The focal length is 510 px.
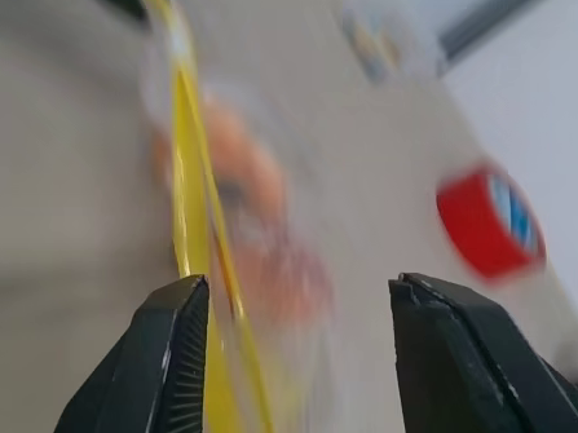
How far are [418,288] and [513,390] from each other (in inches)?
1.16

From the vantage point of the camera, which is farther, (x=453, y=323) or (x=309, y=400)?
(x=309, y=400)

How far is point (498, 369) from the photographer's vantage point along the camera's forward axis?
0.065m

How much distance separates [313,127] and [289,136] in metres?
0.040

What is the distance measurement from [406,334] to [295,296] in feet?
0.606

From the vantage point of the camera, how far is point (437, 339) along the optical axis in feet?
0.244

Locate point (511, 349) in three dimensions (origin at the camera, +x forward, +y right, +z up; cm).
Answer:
(6.8, 2.9, -1.7)

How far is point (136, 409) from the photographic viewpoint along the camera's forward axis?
6.0 cm

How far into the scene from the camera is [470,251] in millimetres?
457

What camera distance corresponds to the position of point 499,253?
450 millimetres

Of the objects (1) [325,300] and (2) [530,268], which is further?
(2) [530,268]

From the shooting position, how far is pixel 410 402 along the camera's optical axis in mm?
86

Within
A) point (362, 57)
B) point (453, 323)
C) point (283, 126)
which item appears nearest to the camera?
point (453, 323)

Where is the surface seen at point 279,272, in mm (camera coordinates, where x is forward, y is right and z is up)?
(267, -5, -29)

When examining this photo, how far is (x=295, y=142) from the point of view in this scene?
1.160 ft

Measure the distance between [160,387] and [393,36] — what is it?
0.567m

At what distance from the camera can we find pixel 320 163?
368mm
